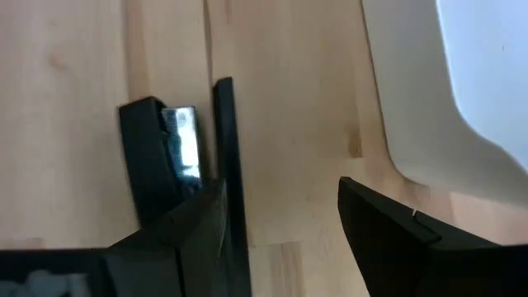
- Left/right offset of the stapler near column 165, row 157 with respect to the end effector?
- 5.4 cm left
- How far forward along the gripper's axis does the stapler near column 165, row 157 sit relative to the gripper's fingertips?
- 1.6 cm
